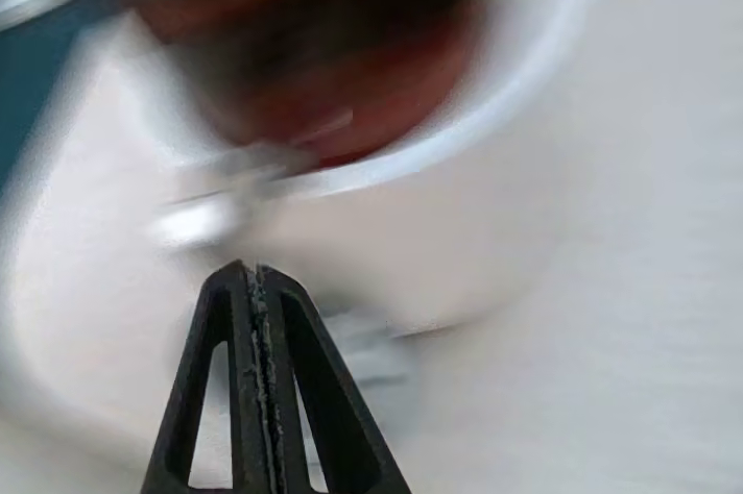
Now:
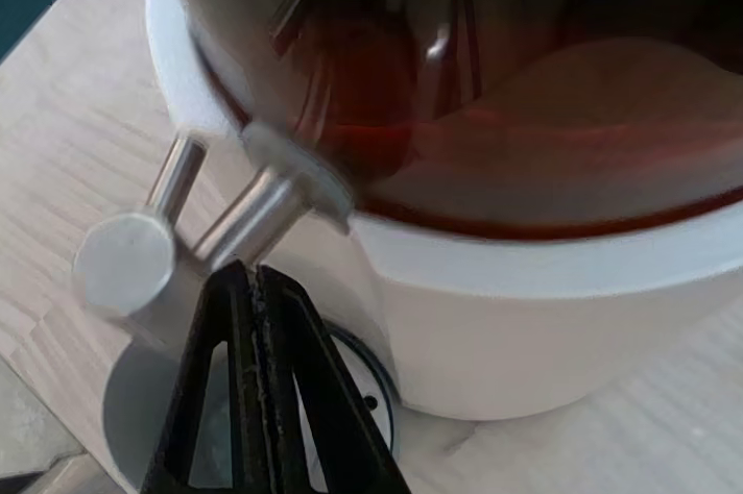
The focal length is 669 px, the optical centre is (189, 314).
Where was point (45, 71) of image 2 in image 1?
[65, 206]
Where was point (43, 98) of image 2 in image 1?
[70, 225]
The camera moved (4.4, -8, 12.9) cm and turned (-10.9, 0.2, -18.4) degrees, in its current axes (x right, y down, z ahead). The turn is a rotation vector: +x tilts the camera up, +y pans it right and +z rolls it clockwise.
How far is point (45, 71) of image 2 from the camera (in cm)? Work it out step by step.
Same point in image 1: (65, 206)
Lens distortion: small
Corrected for the turn = (65, 206) rotated by (10.9, -0.2, 18.4) degrees = (119, 35)
Shift in x = 119 - 45 = 74 px
Pixels from centre = 119 - 189 = -70 px
Depth = (focal length * move right - pixels from centre * move ahead) / shift = (669 * 4.4 - (-70) * 12.9) / 74 = (2943.6 - (-903)) / 74 = 3846.6 / 74 = 52.0 cm
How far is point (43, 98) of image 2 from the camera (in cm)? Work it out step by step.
Same point in image 1: (70, 225)
Lens distortion: small
Corrected for the turn = (70, 225) rotated by (10.9, -0.2, 18.4) degrees = (119, 57)
Shift in x = 119 - 43 = 76 px
Pixels from centre = 119 - 189 = -70 px
Depth = (focal length * move right - pixels from centre * move ahead) / shift = (669 * 4.4 - (-70) * 12.9) / 76 = (2943.6 - (-903)) / 76 = 3846.6 / 76 = 50.6 cm
